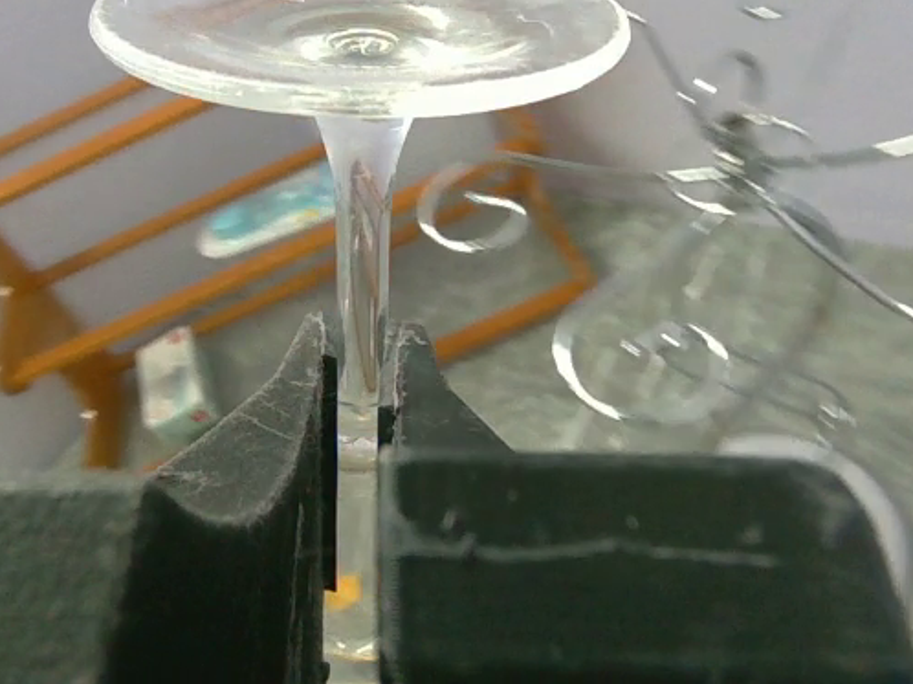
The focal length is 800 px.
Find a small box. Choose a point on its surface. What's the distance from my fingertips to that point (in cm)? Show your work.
Where the fingertips would meet: pixel (375, 342), depth ~ 14.9 cm
Small box: pixel (178, 411), depth ~ 71.6 cm
Forward = object depth - fingertip depth = 71.6 - 14.9 = 56.7 cm
Right of the fingertips ~ -20.0 cm
Down from the fingertips ~ 13.4 cm
Distance = sqrt(forward**2 + right**2 + down**2) = sqrt(56.7**2 + (-20.0)**2 + 13.4**2) = 61.6 cm
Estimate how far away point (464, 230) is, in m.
0.819
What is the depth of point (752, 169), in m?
0.305
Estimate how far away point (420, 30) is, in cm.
11.6
